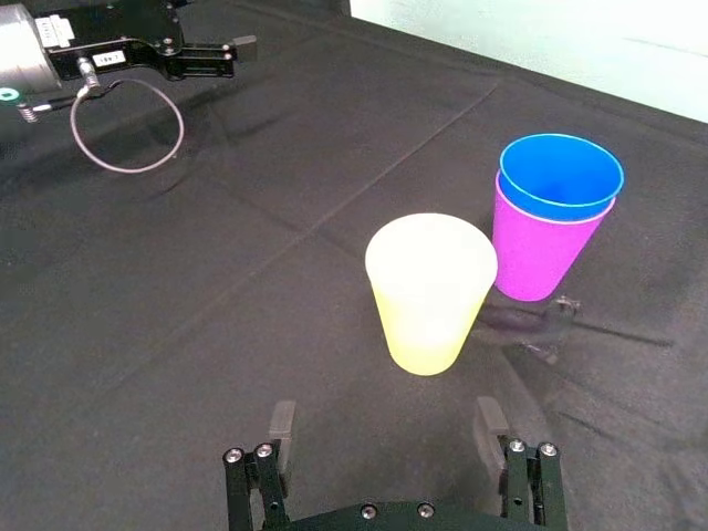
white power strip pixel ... not in this picture
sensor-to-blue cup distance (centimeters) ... 27.0
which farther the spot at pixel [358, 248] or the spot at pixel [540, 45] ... spot at pixel [540, 45]
